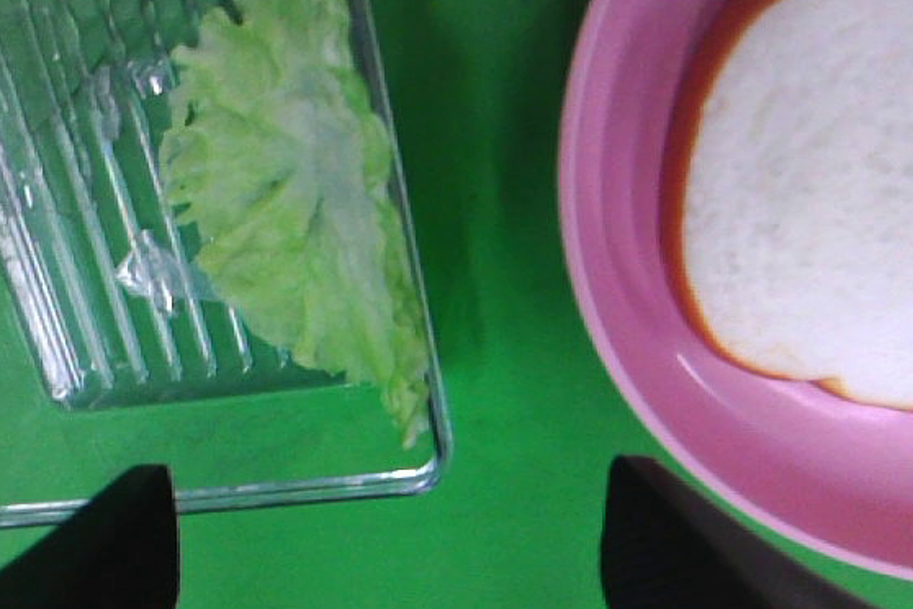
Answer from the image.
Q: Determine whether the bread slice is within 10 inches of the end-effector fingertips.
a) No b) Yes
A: b
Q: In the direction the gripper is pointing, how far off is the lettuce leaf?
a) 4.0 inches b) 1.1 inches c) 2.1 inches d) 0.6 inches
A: a
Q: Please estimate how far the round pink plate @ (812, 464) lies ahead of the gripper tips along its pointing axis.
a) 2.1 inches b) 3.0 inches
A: b
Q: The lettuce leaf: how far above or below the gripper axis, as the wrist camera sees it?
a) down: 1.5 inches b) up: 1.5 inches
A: b
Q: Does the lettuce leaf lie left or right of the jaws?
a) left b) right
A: a
